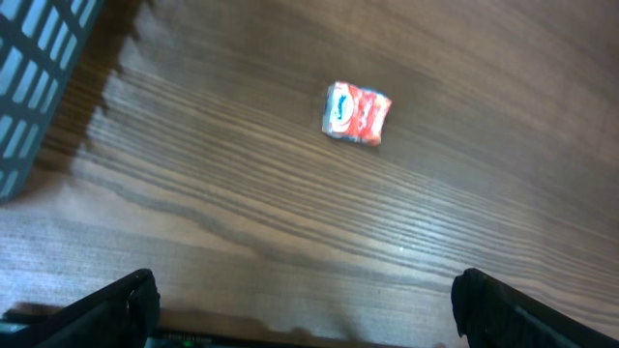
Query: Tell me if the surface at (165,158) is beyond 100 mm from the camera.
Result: yes
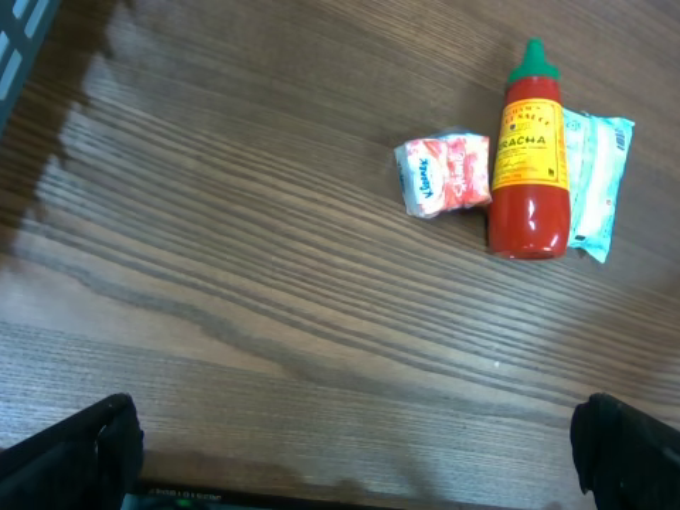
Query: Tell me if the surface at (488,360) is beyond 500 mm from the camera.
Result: no
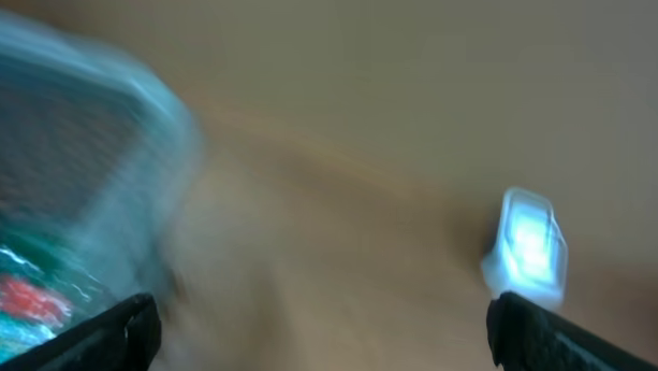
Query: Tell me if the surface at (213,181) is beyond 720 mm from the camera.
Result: no
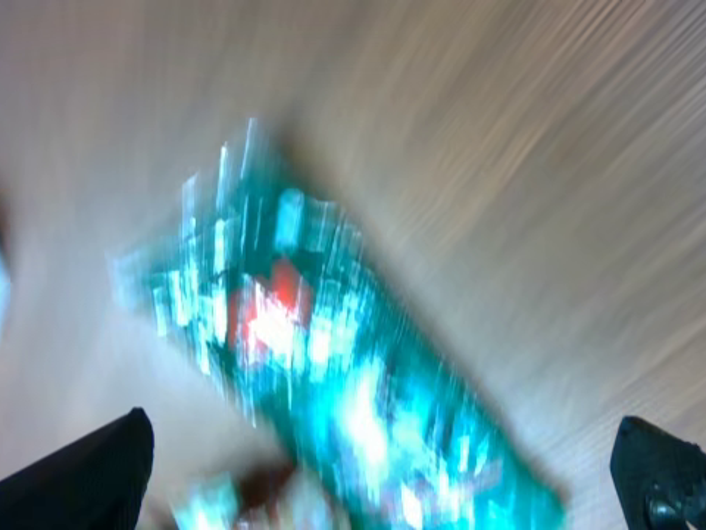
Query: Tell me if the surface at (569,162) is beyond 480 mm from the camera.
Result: no
